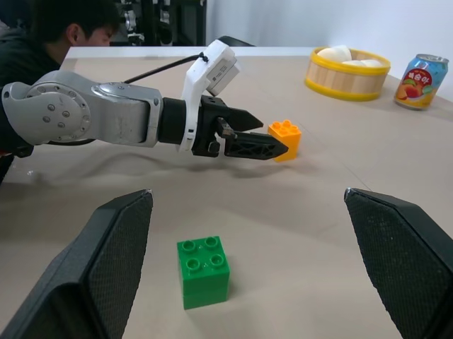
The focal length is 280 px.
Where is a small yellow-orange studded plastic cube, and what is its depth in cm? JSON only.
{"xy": [285, 132], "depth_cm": 34.9}
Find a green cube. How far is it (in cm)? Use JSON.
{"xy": [203, 263], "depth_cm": 19.0}
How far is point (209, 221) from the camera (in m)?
0.264
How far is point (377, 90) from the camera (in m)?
0.583
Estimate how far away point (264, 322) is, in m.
0.194
